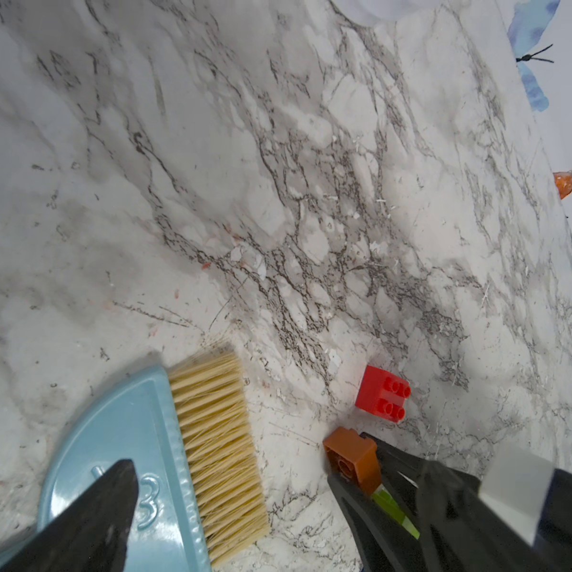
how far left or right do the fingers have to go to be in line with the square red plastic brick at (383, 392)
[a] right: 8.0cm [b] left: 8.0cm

[a] right: 8.0cm

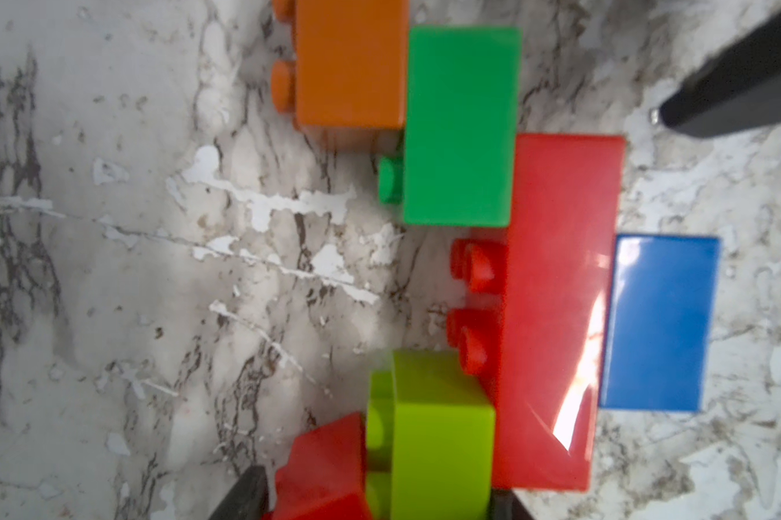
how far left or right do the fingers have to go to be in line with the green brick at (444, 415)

right: 1.4cm

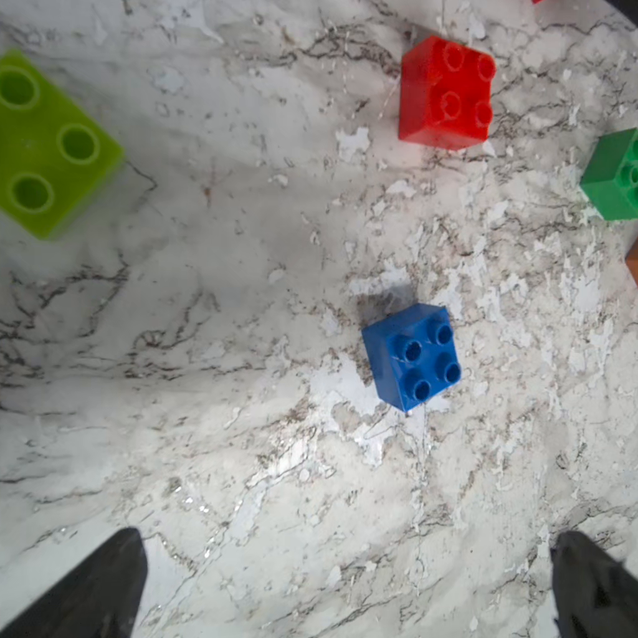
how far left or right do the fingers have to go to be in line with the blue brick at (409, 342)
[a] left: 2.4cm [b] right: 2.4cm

[b] right: 2.4cm

